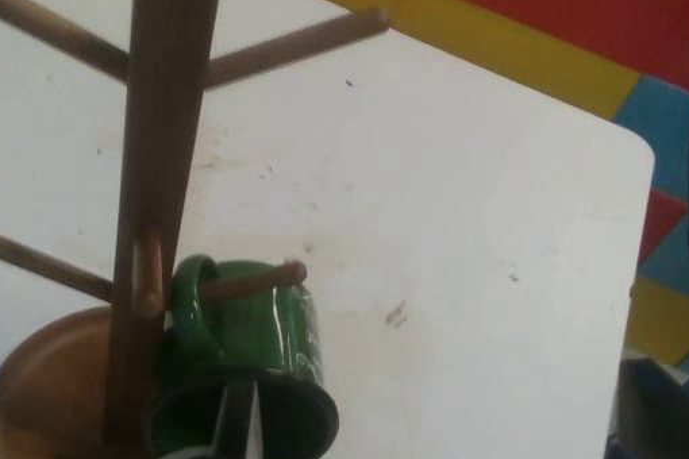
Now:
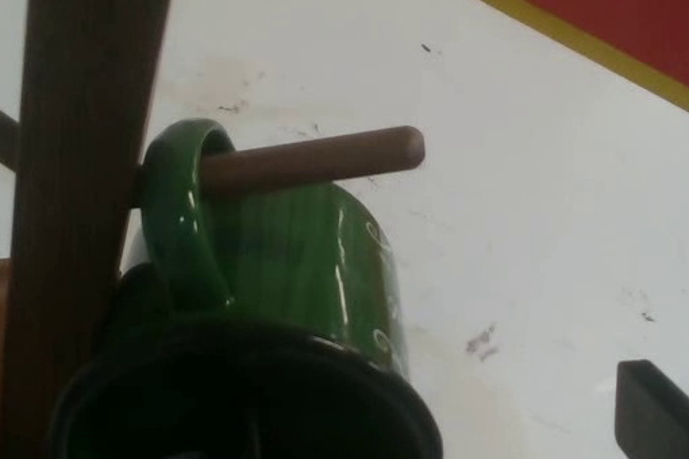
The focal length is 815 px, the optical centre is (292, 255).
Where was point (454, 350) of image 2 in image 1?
[377, 323]
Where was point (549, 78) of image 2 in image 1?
[447, 91]
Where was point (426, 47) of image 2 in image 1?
[349, 83]
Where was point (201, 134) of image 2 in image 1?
[198, 270]
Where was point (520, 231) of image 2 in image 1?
[423, 227]
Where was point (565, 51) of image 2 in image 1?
[460, 64]
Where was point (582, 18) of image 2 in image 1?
[490, 2]
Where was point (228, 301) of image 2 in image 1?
[220, 352]
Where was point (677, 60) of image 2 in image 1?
[571, 29]
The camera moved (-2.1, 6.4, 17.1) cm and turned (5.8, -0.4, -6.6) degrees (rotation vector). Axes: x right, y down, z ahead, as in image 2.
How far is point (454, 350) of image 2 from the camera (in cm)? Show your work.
Match in image 1: (377, 323)
Lens distortion: small
Corrected for the turn = (377, 323) rotated by (-5.8, 0.4, 6.6) degrees = (371, 417)
Disparity in x = 371 - 454 = -83 px
Pixels from centre = 371 - 292 = 79 px
Depth = (focal length * move right - pixels from centre * move ahead) / disparity = (815 * (-2.1) - 79 * 17.1) / (-83) = (-1711.5 - 1350.9) / (-83) = -3062.4 / (-83) = 36.9 cm
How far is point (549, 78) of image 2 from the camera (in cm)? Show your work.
Match in image 1: (447, 91)
Lens distortion: small
Corrected for the turn = (447, 91) rotated by (-5.8, 0.4, 6.6) degrees = (464, 194)
Disparity in y = 194 - 78 = 116 px
Pixels from centre = 194 - 255 = -61 px
Depth = (focal length * move down - pixels from centre * move ahead) / disparity = (815 * 6.4 - (-61) * 17.1) / 116 = (5216 - (-1043.1)) / 116 = 6259.1 / 116 = 54.0 cm
